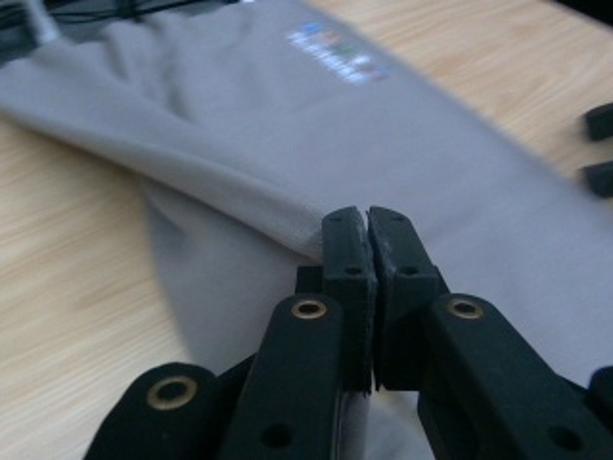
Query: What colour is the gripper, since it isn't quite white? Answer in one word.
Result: Black
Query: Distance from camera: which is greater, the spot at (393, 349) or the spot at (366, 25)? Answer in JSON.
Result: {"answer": "spot at (366, 25)"}
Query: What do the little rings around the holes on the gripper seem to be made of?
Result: They seem to be made of a brass-coloured metal.
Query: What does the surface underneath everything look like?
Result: It looks like a light tabletop with a pale wood grain.
